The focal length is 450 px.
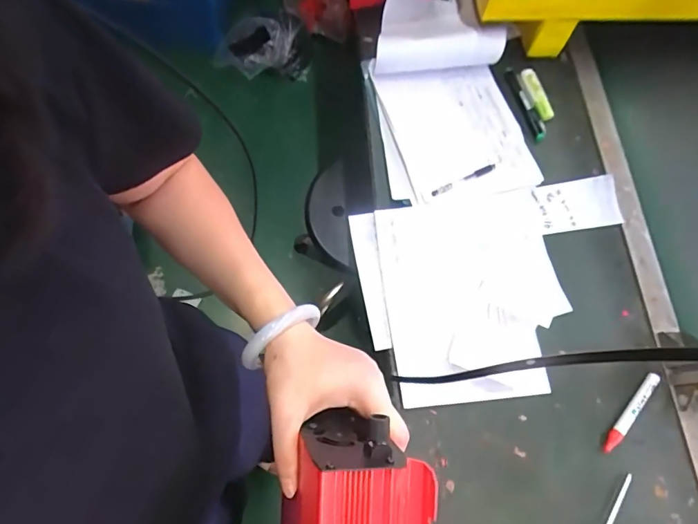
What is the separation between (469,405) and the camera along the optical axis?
2.021 feet

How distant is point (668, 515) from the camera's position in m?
0.57

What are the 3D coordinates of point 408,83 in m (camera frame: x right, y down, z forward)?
(0.107, -0.320, 0.803)

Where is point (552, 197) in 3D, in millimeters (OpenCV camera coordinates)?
(328, -104, 724)

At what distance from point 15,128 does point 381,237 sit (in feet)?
1.82

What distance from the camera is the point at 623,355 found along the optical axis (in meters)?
0.29

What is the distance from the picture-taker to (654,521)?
22.17 inches

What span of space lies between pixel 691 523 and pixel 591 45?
71.9 cm

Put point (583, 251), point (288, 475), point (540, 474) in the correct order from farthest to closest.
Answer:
point (583, 251)
point (540, 474)
point (288, 475)

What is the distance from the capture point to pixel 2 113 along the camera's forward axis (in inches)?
6.26

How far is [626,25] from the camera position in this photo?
716mm

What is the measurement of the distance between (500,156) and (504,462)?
0.46 m

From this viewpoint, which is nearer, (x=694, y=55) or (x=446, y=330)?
(x=446, y=330)

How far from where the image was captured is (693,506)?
573 millimetres

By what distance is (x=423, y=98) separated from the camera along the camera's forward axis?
0.81 meters

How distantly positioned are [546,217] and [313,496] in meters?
0.58

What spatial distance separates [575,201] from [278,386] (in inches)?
23.84

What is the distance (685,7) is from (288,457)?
33.74 inches

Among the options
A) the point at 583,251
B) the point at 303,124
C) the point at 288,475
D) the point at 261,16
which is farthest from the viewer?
the point at 303,124

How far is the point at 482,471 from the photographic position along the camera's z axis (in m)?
0.59

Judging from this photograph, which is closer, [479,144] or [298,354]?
[298,354]

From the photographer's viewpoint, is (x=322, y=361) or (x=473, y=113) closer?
(x=322, y=361)

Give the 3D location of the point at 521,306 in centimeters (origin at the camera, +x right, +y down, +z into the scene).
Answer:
(24.6, 6.4, 63.9)
